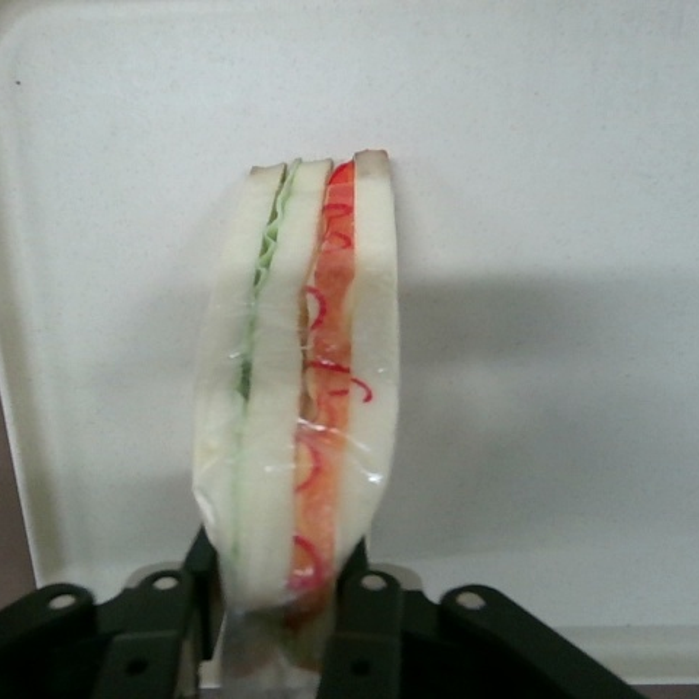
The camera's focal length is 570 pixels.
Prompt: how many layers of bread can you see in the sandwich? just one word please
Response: three

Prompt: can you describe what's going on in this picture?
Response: a black two-fingered gripper is at the bottom of the view, with a sandwich in clear plastic wrap between its fingers. the sandwich has green and orange-red fillings between layers of white bread. behind it is a plain, pale tray with a raised rim.

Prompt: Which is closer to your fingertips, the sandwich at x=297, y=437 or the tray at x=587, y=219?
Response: sandwich

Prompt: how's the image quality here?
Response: a bit soft and grainy

